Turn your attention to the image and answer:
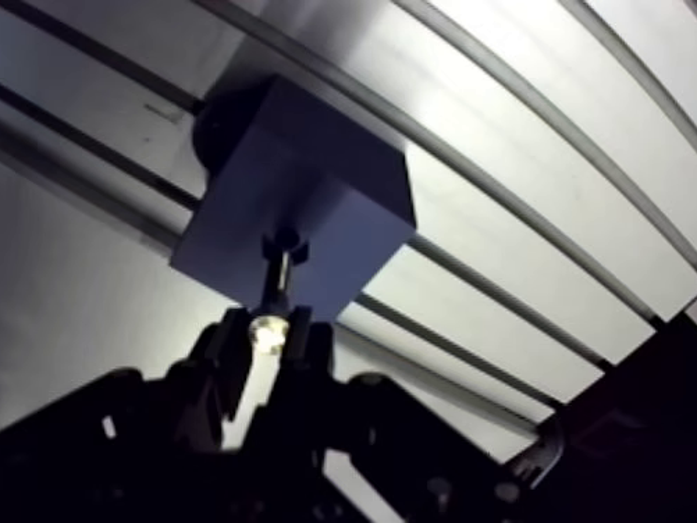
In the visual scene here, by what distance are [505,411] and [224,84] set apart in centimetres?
29.4

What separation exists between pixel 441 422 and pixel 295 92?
168 mm

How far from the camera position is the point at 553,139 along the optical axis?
25.2 centimetres

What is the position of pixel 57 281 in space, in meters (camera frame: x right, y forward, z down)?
(-0.182, 0.298, 0.012)

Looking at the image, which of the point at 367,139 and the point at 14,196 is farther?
the point at 14,196

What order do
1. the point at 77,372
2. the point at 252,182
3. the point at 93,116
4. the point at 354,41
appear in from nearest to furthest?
the point at 252,182 < the point at 354,41 < the point at 93,116 < the point at 77,372

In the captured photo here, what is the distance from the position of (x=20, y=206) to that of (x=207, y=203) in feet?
0.504

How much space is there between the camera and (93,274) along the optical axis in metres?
0.289

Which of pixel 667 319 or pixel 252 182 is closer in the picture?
pixel 252 182

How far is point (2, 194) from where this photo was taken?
26.2 centimetres

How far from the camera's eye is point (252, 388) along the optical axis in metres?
0.353

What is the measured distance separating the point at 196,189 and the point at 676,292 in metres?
0.306

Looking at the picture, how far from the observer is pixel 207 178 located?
0.887ft

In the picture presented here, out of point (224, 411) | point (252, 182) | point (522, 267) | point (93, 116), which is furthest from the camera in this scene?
point (522, 267)

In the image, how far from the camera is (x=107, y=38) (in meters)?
0.225

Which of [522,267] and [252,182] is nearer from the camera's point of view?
[252,182]

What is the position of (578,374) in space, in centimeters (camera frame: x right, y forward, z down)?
(16.3, 35.0, 8.0)

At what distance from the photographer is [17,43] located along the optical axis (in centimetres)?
22.3

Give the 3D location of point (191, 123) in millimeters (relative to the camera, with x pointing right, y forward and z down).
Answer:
(-79, 252, -69)

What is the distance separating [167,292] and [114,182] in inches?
2.80

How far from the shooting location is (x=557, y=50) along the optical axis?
0.225 meters

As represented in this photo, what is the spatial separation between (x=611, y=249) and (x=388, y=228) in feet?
0.535

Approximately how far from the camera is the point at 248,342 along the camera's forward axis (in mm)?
168
